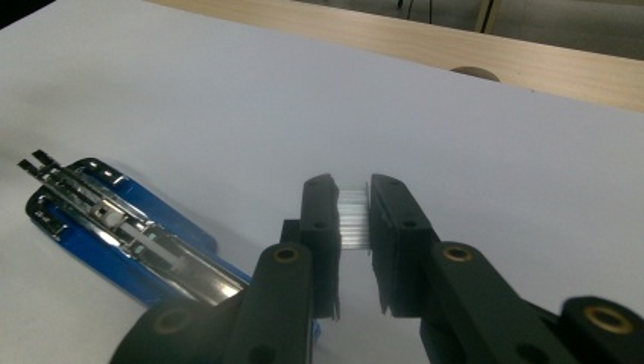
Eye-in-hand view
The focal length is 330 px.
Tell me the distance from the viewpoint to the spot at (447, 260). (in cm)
6.7 centimeters
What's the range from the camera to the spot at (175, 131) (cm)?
26.5 centimeters
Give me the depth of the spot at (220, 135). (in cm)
25.6 centimeters
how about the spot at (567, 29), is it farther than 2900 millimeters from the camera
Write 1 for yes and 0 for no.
0
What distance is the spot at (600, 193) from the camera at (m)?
0.193 meters
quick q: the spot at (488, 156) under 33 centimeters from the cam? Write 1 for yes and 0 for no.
1
